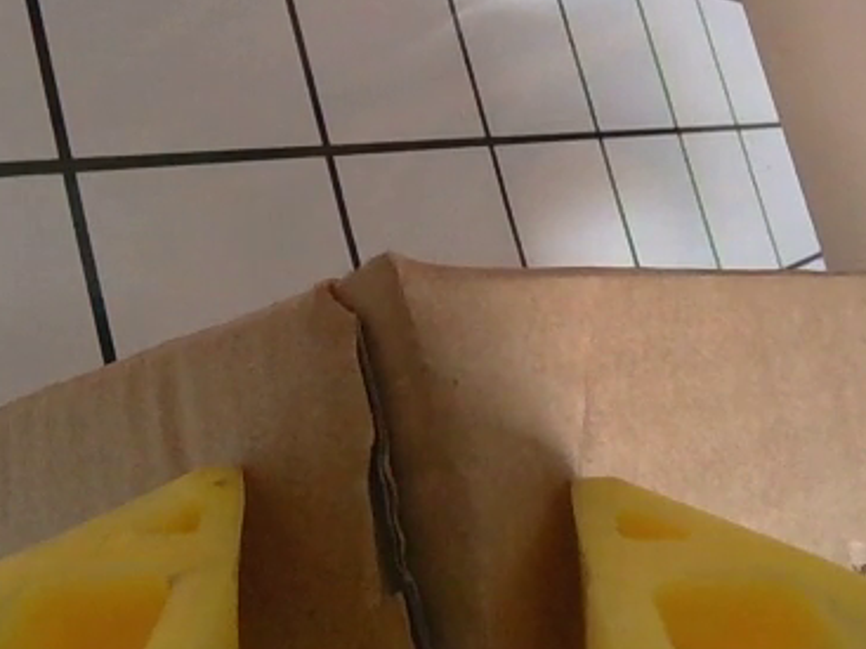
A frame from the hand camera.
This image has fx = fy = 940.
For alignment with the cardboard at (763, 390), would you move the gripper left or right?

right

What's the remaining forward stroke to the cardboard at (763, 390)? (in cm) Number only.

3.7

